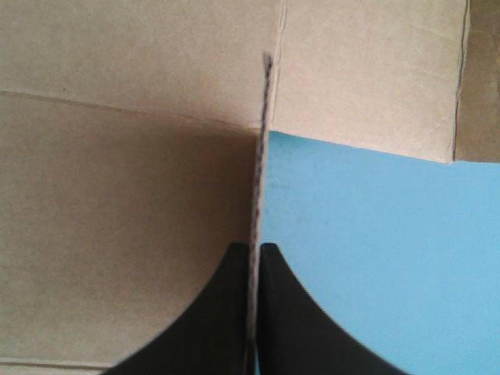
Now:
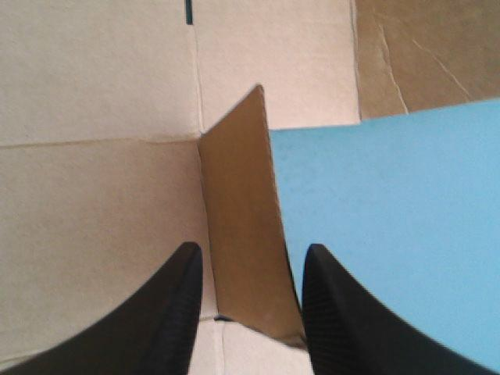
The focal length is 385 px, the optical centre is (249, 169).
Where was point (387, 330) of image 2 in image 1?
on the gripper
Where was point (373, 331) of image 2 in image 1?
on the gripper
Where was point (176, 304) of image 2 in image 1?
on the gripper
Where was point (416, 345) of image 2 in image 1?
on the gripper
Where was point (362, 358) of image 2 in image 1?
on the gripper
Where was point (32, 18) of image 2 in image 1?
out of view
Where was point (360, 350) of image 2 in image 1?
on the gripper
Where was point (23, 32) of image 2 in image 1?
out of view
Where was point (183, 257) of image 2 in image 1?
on the gripper
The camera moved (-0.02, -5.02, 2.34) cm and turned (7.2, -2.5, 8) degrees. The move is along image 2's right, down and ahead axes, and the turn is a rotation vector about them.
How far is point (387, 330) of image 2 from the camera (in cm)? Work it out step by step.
Same point in image 1: it moves with the camera, so can't triangulate
Depth by eye ≈ 7.5 cm
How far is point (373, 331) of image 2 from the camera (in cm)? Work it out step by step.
Same point in image 1: it moves with the camera, so can't triangulate
Depth by eye ≈ 7.4 cm
